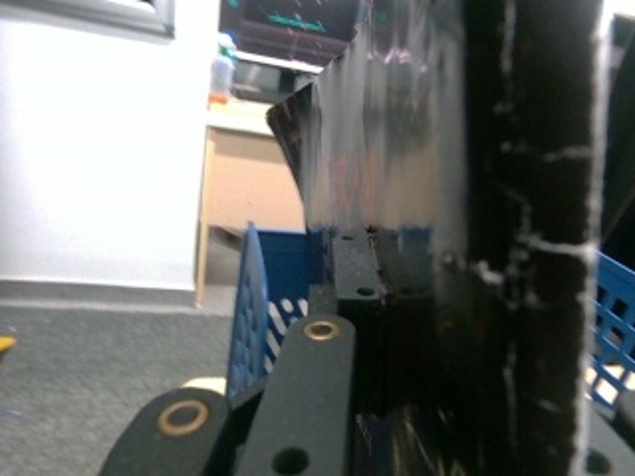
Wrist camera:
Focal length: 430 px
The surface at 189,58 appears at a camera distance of 130 centimetres.
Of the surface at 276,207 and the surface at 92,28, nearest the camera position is the surface at 92,28.
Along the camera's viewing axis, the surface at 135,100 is 132 centimetres out.
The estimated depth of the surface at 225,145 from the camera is 145 centimetres.
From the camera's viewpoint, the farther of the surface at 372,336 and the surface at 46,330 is the surface at 46,330.
